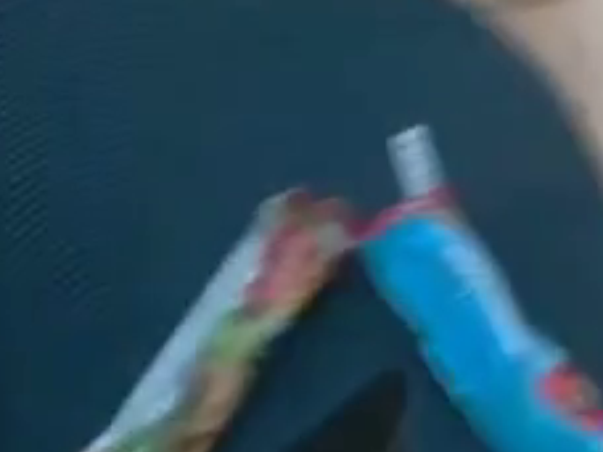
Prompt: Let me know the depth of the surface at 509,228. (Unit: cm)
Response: I'd estimate 31.0cm.

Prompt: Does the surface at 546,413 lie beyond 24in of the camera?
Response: nope

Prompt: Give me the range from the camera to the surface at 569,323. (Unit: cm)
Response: I'd say 29.2cm.

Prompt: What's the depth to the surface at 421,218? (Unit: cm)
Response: 29.5cm.

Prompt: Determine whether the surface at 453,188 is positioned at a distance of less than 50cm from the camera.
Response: yep

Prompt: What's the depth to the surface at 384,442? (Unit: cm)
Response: Somewhere near 8.2cm.

